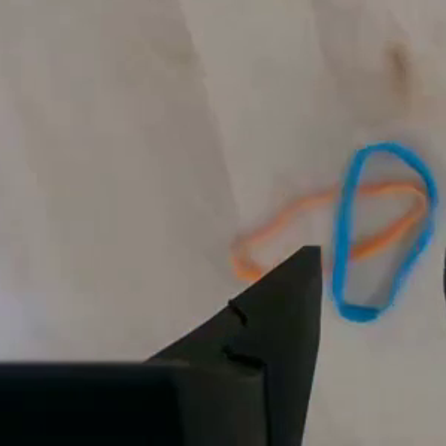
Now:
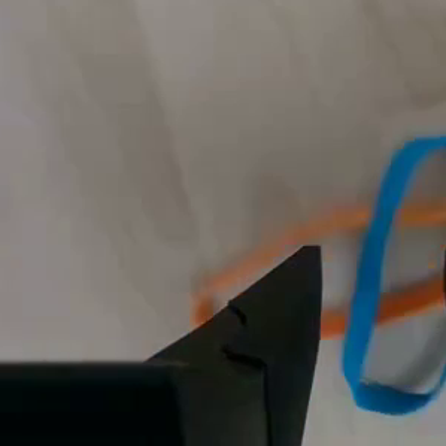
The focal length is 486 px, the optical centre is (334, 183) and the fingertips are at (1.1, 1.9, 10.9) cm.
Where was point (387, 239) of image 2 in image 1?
[352, 207]
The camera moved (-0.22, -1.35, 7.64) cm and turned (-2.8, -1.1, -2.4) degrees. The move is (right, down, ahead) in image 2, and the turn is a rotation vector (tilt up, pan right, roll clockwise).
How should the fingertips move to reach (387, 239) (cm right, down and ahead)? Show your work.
In image 1: (352, 207)
Lens distortion: small
Corrected for the turn = (352, 207) rotated by (2.8, 1.1, 2.4) degrees = (361, 184)
Parallax in y = 184 - 239 = -55 px
Pixels from centre = 184 - 183 = 1 px
Depth = (focal length × move down - pixels from centre × move ahead) / parallax = (486 × (-1.35) - 1 × 7.64) / (-55) = (-656.1 - 7.64) / (-55) = -663.74 / (-55) = 12.1 cm
Right of the camera = (x - centre x) × depth / focal length = (387 - 334) × 12.1 / 486 = 1.3 cm
Down from the camera = (y - centre y) × depth / focal length = (239 - 183) × 12.1 / 486 = 1.4 cm
From the fingertips = (right, down, depth) - fingertips = (1.3, 1.4, 12.1) - (1.1, 1.9, 10.9) = (0.2, -0.5, 1.2) cm
Between the fingers? maybe
